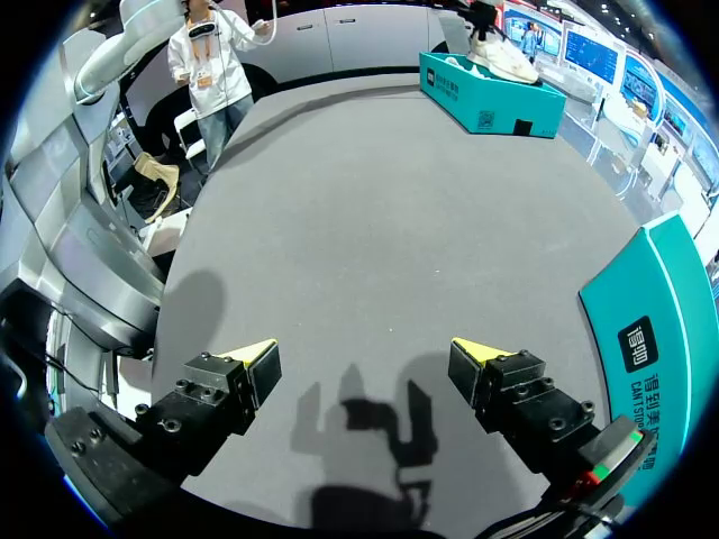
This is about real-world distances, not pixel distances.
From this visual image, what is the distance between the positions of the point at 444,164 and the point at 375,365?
34.3 cm

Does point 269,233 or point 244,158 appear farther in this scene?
point 244,158

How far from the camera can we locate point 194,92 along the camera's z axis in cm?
83.4

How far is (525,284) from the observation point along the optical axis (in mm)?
244

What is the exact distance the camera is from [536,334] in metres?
0.209

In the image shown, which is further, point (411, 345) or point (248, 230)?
point (248, 230)

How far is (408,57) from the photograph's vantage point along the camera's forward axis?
71.48 inches

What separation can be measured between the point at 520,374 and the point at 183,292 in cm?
40.1

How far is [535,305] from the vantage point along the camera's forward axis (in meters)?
0.227

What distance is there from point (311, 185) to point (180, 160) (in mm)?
2803

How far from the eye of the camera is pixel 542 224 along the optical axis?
29.1cm

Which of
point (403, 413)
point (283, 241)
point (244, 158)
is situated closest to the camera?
point (403, 413)

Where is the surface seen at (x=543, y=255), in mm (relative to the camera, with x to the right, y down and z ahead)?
(247, -4, 262)

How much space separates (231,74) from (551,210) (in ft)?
5.026

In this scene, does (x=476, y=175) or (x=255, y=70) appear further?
(x=255, y=70)

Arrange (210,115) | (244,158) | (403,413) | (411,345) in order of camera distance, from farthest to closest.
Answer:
(210,115)
(244,158)
(411,345)
(403,413)

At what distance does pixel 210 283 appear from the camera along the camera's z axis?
291mm

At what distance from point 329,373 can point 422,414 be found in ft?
0.332

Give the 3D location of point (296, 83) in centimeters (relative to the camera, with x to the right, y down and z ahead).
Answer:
(-72.0, -183.9, 194.2)

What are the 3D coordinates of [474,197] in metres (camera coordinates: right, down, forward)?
(0.170, -0.094, 0.332)

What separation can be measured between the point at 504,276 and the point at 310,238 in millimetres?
257

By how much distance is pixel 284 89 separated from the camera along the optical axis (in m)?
1.965

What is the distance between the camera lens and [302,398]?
0.204 metres
